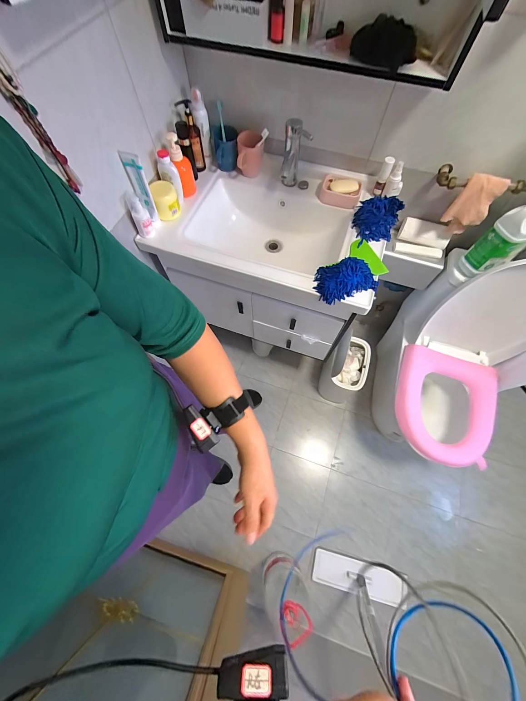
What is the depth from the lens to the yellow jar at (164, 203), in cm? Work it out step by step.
Opposite edges: (158, 180), (172, 220)
True span across the line of sight ≈ 12.7 cm
Span in the image = √((172 - 158)² + (220 - 180)²) = 42 px
Focal length ≈ 260 px
Depth = focal length · true span / span in the image = 260 · 12.7 / 42 = 78.6 cm
